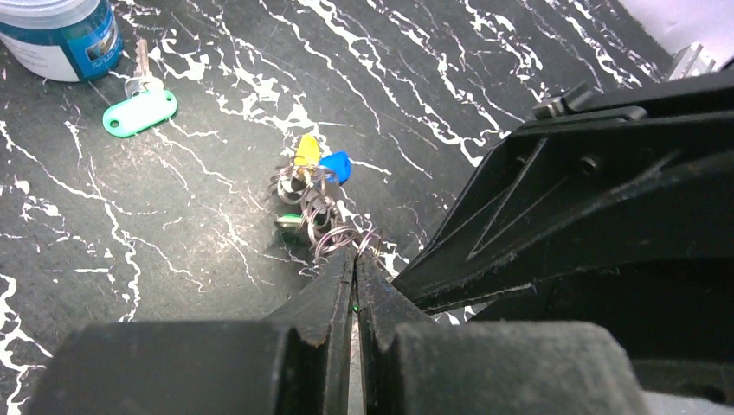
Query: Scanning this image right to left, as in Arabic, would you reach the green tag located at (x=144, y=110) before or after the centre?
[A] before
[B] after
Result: [B] after
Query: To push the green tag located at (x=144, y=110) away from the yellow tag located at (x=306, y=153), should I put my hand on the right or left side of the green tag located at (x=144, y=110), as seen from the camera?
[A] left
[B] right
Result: [B] right
